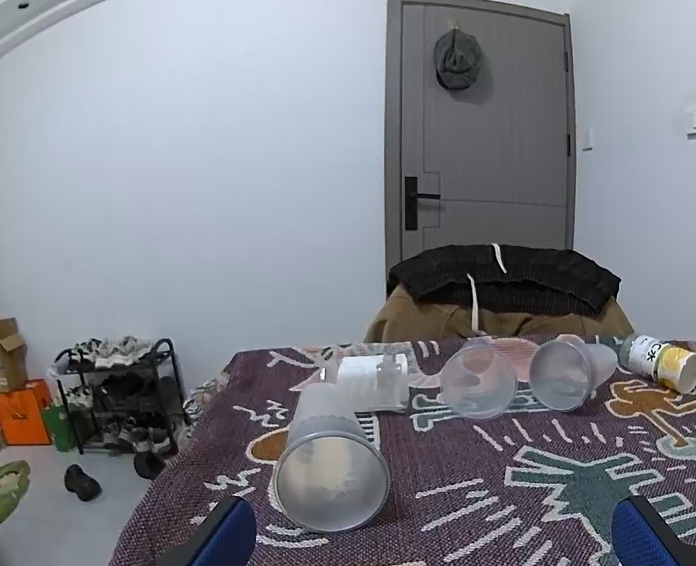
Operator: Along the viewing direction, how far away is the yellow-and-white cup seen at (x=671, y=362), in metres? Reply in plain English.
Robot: Around 0.46 meters.
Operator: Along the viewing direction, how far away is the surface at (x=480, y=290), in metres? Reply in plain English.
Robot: Around 0.86 meters.
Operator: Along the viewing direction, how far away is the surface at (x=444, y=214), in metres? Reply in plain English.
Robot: Around 1.84 meters.
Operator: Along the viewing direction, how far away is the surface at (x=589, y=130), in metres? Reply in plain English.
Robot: Around 1.63 meters.
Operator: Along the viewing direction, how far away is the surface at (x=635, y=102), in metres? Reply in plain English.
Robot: Around 1.26 meters.
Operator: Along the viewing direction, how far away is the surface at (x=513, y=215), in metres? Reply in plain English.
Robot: Around 1.84 meters.
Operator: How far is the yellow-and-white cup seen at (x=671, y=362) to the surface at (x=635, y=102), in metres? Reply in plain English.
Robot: Somewhere around 1.30 meters.
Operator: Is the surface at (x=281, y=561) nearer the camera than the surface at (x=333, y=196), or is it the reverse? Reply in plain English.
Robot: The surface at (x=281, y=561), by the look of it.
